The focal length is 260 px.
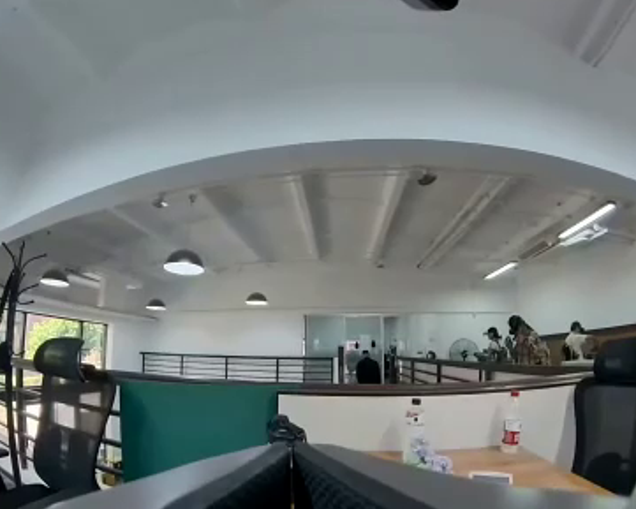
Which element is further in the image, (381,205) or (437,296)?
(437,296)

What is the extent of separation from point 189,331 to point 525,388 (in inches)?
218.59

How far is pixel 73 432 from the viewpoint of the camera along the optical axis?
0.605 meters

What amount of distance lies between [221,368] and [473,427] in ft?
16.325

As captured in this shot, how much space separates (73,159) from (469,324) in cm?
626.8

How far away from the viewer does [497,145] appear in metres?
1.258

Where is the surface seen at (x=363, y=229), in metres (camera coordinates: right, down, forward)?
(0.793, -0.435, 4.700)

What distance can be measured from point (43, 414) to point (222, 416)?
0.823 m

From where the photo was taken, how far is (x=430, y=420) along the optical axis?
0.785 meters

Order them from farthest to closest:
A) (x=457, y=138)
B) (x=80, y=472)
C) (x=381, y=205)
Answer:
1. (x=381, y=205)
2. (x=457, y=138)
3. (x=80, y=472)

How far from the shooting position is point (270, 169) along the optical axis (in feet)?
4.764

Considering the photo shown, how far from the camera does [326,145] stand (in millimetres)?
1314

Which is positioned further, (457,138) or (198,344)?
(198,344)

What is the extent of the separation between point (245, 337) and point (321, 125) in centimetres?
448.7

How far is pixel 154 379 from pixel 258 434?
1.666 ft

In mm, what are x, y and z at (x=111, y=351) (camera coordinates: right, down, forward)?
(-4321, 1886, 4329)

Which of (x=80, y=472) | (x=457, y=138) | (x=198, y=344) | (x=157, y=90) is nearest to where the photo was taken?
(x=80, y=472)

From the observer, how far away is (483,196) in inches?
144.22

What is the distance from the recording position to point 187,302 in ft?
16.621

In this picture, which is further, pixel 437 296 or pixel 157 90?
pixel 437 296

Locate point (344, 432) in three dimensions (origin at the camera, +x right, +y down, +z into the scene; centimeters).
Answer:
(10.9, 61.8, 80.3)

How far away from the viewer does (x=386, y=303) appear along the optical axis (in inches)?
201.07

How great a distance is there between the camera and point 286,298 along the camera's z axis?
5.139m
